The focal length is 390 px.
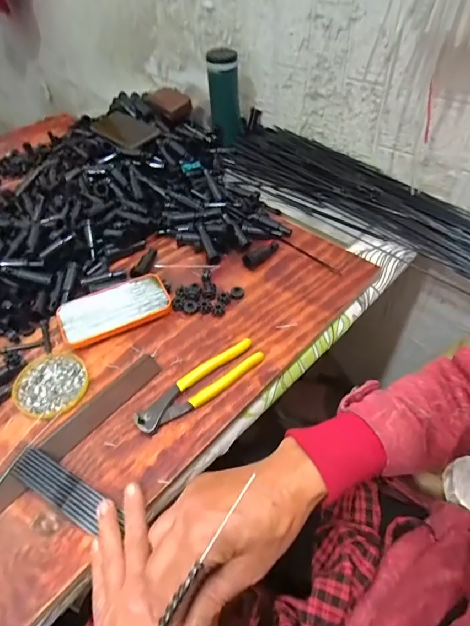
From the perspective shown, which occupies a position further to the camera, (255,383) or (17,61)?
(17,61)

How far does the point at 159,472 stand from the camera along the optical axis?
40.4cm

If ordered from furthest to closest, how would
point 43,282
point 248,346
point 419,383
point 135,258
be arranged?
point 135,258
point 43,282
point 248,346
point 419,383

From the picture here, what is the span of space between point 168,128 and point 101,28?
54.1cm

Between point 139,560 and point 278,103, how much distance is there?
2.776 ft

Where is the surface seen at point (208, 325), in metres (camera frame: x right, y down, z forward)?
(-0.035, 0.017, 0.532)

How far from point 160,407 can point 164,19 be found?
3.068ft

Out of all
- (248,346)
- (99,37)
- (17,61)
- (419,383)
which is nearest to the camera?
(419,383)

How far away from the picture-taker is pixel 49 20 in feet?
4.017

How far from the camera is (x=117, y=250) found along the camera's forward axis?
60.9 centimetres

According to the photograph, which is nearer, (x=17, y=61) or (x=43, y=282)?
(x=43, y=282)

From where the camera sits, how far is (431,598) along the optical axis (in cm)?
34.6

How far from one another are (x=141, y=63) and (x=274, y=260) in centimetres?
82.0

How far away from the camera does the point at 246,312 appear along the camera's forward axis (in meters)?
0.546

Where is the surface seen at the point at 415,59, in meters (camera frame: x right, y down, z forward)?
(0.267, -0.375, 0.584)

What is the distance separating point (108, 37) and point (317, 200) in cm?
84.1

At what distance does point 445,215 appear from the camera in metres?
0.666

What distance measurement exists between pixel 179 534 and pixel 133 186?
59.6 centimetres

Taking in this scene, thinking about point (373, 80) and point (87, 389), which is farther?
point (373, 80)

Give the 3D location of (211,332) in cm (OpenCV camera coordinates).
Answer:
(-3.2, 2.6, 52.3)

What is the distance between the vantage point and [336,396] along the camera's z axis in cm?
118.5

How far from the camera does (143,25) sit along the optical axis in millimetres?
974

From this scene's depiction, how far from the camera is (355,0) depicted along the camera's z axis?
2.050ft
